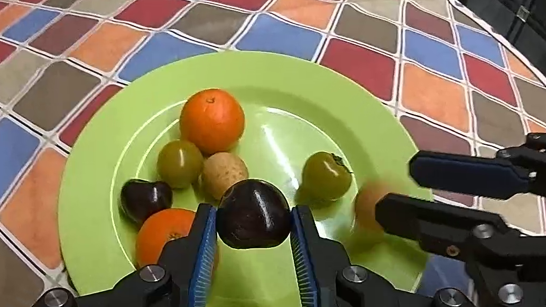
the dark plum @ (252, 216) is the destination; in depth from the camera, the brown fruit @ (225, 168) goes closer
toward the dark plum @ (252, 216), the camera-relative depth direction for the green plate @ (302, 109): closer
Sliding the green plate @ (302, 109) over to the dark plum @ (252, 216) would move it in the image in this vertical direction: down.
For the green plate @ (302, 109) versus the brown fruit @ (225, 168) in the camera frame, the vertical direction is up.
